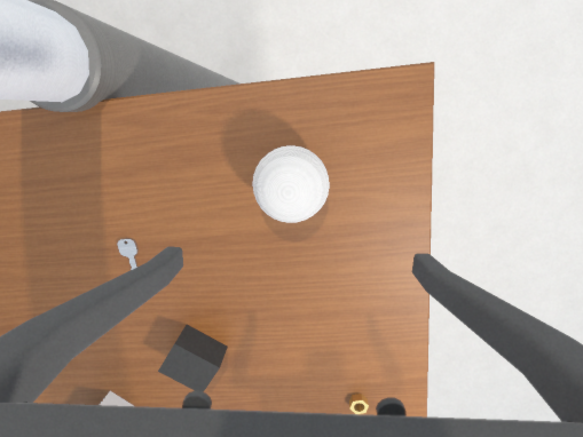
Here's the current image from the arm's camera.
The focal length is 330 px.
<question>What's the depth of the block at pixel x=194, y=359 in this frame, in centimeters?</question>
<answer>35.3cm</answer>
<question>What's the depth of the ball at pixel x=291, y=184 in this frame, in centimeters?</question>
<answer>25.9cm</answer>
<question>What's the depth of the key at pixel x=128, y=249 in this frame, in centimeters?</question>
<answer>35.4cm</answer>
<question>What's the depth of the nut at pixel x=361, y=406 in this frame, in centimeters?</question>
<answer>39.6cm</answer>
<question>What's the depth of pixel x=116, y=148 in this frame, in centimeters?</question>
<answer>32.7cm</answer>
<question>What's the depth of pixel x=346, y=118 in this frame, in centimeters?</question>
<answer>30.5cm</answer>
